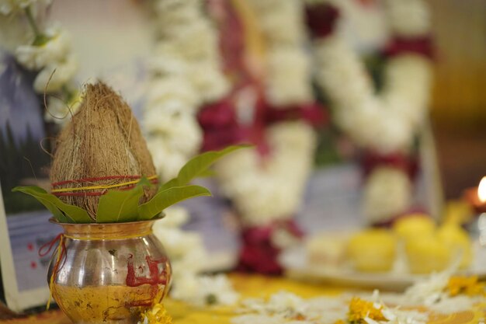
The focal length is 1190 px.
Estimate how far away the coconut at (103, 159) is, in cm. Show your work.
Edge pixels: (92, 83), (154, 182)
Actual size: about 10.7 cm
Size in pixels = sqrt((154 - 92)^2 + (182 - 83)^2) = 117 px
Distance from the camera = focal length * actual size / size in pixels = 1190 * 10.7 / 117 = 108.8 cm
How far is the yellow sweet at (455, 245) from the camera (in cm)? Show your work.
Edge pixels: (443, 223), (468, 266)
Actual size: about 5.7 cm
Size in pixels = sqrt((468 - 443)^2 + (266 - 223)^2) = 50 px
Distance from the camera = focal length * actual size / size in pixels = 1190 * 5.7 / 50 = 135.7 cm
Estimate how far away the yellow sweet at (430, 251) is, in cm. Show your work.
Edge pixels: (405, 253), (450, 253)
Actual size: about 5.1 cm
Size in pixels = 450 - 405 = 45 px
Distance from the camera = focal length * actual size / size in pixels = 1190 * 5.1 / 45 = 134.9 cm
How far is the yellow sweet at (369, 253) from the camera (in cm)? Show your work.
Edge pixels: (347, 250), (396, 250)
Actual size: about 5.6 cm
Size in pixels = 396 - 347 = 49 px
Distance from the camera = focal length * actual size / size in pixels = 1190 * 5.6 / 49 = 136.0 cm
